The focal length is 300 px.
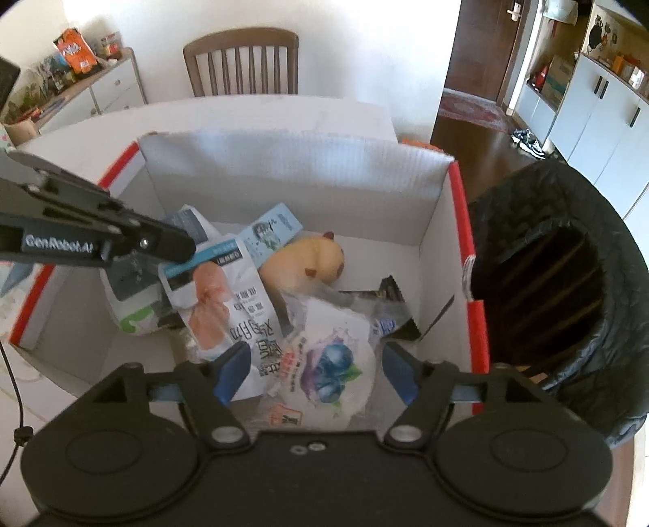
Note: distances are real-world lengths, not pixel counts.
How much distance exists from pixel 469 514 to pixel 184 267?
0.679 ft

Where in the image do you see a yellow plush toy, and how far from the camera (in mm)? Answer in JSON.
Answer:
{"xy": [304, 260], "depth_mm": 226}

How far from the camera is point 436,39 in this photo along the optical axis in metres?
0.782

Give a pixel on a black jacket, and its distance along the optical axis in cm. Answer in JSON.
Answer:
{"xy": [568, 292], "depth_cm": 40.1}

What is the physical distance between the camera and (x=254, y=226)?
0.776 ft

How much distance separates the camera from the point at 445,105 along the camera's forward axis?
203.6 cm

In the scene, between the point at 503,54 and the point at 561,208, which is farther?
the point at 503,54

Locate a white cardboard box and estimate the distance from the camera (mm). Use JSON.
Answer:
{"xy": [284, 183], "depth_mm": 252}

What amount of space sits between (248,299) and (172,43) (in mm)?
1274

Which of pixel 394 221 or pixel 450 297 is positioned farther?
pixel 394 221

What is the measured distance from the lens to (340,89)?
102.9cm

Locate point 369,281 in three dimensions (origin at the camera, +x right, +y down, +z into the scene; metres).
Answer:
(0.046, 0.004, 0.268)

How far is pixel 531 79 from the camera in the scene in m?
1.645

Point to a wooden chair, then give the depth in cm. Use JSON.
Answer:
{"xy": [242, 39], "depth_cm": 82.6}

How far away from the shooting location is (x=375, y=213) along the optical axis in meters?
0.264

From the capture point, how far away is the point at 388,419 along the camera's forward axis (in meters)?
0.198

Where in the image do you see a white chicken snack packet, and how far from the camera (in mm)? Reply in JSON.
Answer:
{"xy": [227, 300], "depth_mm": 193}

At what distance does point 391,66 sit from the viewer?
914 millimetres

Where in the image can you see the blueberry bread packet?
(329, 365)

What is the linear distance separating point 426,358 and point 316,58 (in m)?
1.142

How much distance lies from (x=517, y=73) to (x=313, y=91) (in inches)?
87.10

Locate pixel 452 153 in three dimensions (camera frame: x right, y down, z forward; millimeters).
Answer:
(866, -800, 1692)

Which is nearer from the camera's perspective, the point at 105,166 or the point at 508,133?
the point at 105,166
